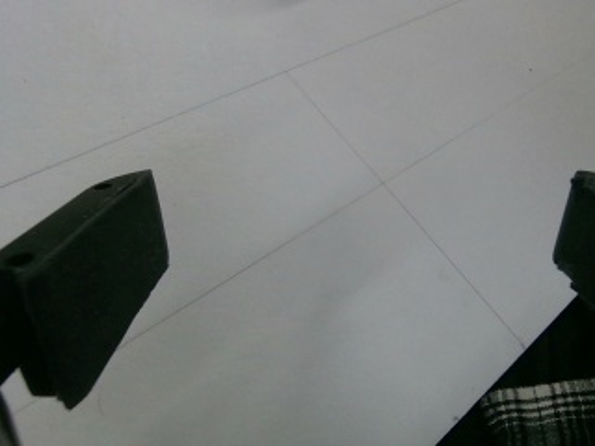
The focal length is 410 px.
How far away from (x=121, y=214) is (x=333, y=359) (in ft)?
0.400

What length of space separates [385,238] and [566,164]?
0.135 meters

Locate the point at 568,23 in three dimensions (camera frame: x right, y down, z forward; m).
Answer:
(0.216, -0.160, 0.301)

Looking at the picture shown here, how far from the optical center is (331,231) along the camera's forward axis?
0.200 meters

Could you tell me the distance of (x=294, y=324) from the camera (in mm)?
178

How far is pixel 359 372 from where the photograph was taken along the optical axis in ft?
0.562

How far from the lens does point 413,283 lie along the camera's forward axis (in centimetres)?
19.2

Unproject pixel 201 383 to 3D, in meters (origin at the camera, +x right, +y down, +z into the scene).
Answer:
(-0.038, 0.064, 0.164)

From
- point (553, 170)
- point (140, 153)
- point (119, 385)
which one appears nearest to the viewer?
point (119, 385)

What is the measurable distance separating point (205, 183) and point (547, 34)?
282 mm

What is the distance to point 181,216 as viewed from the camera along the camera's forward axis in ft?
0.642

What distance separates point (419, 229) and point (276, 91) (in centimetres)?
11.5

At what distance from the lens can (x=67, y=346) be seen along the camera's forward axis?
6.6 cm

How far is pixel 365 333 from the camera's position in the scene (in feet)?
0.588

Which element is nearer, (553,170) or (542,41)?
(553,170)

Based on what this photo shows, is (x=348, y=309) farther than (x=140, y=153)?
No

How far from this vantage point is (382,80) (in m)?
0.251

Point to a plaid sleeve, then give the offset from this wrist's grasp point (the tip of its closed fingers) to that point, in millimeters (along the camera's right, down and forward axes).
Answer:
(592, 409), offset (148, 108, 100)
